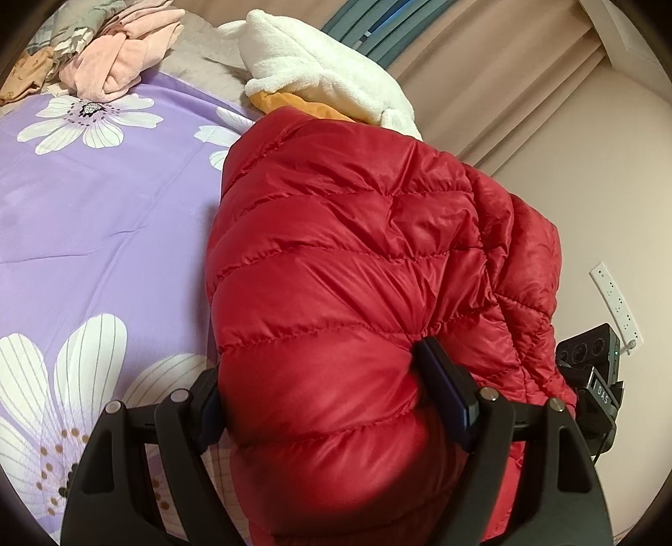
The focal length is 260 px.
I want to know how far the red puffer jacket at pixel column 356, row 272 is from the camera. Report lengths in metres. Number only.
0.105
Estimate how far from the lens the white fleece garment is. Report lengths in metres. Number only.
0.354
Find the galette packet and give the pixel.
not in frame
